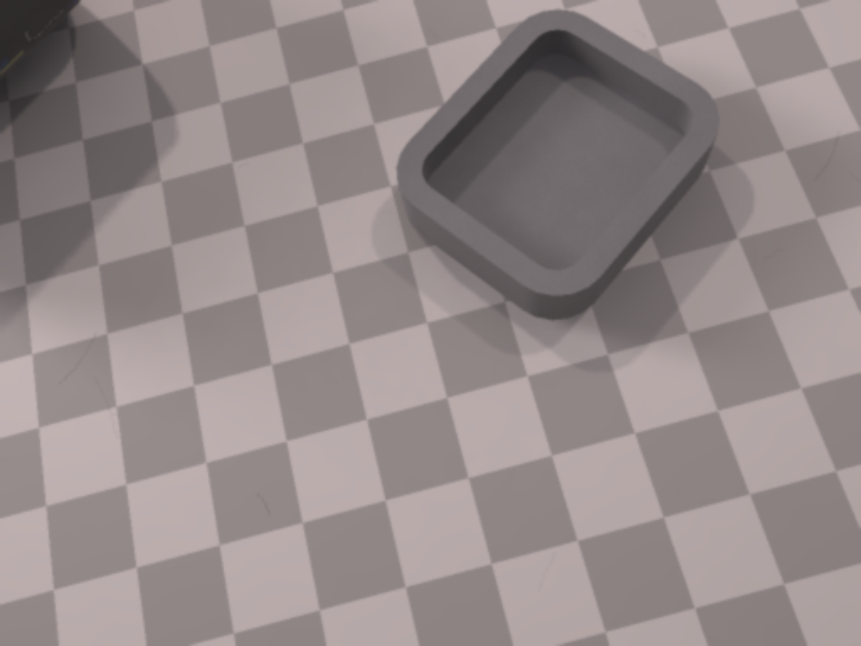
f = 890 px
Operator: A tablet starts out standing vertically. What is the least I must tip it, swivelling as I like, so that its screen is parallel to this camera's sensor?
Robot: 69 degrees
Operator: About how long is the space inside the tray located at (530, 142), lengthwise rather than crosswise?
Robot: 2.6 inches
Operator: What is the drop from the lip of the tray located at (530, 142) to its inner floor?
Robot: 0.5 inches
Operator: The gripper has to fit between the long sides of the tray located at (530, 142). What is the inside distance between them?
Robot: 2.1 inches
